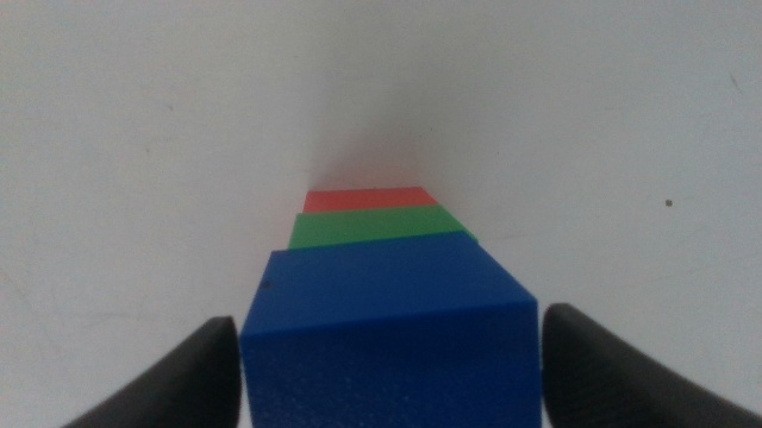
Going by the picture from the wrist, should the gripper shift up or shift down to point at the blue cube?
up
Quick one: lateral offset from the jaws to the blue cube?
left: 0.3 centimeters
